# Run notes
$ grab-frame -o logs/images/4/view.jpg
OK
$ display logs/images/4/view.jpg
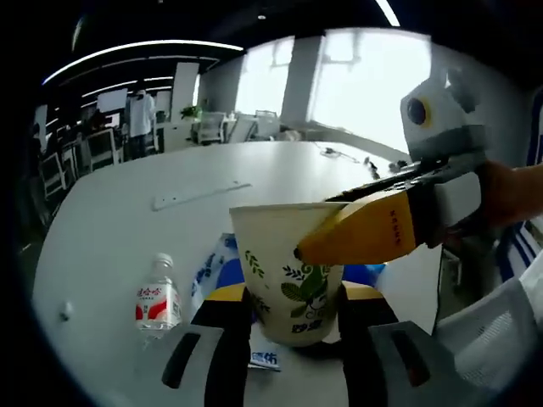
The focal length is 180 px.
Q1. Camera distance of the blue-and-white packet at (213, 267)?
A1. 24.3 centimeters

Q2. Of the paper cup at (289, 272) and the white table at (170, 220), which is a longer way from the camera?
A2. the white table

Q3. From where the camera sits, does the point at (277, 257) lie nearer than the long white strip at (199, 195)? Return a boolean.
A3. true

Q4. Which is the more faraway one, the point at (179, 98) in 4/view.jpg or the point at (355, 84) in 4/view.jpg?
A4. the point at (179, 98) in 4/view.jpg

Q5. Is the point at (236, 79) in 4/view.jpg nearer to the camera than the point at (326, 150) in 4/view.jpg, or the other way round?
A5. the point at (326, 150) in 4/view.jpg

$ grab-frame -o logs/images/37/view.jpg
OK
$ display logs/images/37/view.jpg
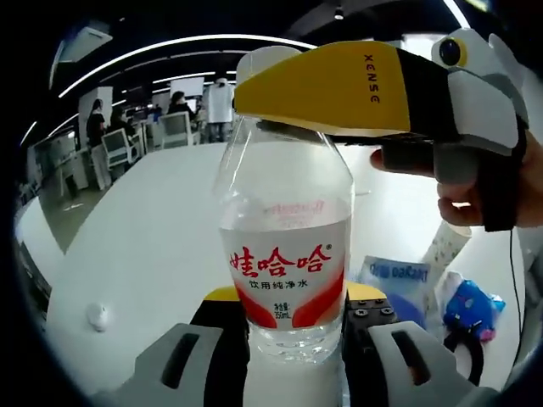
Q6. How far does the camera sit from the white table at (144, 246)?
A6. 20.7 centimeters

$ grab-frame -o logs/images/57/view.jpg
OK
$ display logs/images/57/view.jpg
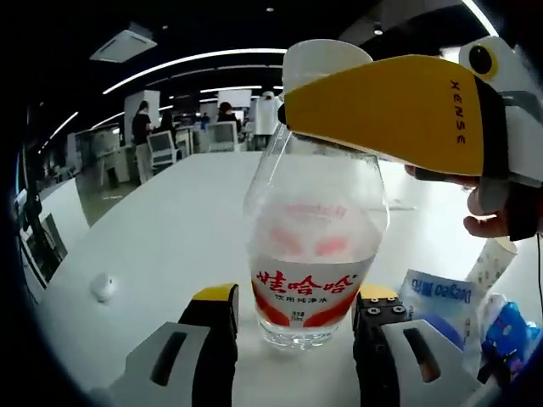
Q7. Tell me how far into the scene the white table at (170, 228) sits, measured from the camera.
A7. 24.2 centimeters

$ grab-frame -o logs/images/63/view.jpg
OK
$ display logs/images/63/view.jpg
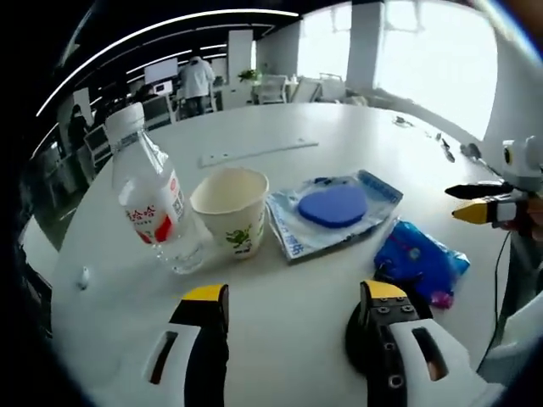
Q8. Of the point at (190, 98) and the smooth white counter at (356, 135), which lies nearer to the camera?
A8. the smooth white counter at (356, 135)

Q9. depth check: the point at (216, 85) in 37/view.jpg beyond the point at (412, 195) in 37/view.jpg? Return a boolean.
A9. true

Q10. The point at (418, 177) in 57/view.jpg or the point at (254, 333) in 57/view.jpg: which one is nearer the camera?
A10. the point at (418, 177) in 57/view.jpg

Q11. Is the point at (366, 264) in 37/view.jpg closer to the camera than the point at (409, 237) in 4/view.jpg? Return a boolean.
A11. false

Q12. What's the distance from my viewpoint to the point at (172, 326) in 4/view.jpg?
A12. 12.1 centimeters

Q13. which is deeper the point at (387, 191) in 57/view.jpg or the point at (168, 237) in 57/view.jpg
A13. the point at (387, 191) in 57/view.jpg

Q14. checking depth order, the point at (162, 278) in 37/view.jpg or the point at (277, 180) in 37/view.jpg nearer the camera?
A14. the point at (277, 180) in 37/view.jpg

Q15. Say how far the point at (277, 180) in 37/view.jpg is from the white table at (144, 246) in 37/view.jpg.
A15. 27.3 centimeters

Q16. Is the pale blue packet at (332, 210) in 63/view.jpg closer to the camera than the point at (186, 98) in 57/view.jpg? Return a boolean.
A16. true

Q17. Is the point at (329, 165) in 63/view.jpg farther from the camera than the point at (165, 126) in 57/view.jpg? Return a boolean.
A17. false

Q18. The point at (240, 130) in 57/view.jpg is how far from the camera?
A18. 231.6 centimeters

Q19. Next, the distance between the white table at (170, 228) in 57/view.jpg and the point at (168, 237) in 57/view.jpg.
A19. 2.6 centimeters

